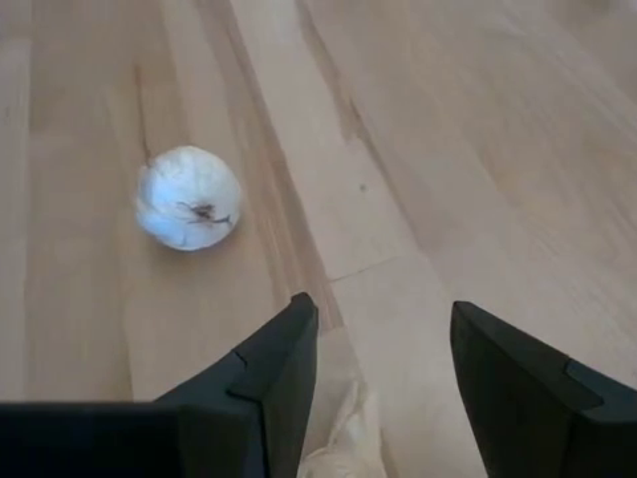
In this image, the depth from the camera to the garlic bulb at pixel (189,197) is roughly 184 millimeters.
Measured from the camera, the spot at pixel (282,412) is 69 millimeters away.
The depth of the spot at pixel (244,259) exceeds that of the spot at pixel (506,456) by 133 millimeters.
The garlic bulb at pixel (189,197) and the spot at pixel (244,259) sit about 41 millimeters from each other.
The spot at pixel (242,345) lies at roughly 77 millimeters from the camera.
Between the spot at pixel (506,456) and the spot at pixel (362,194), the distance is 154 millimeters.
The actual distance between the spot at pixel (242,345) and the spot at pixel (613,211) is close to 192 millimeters.
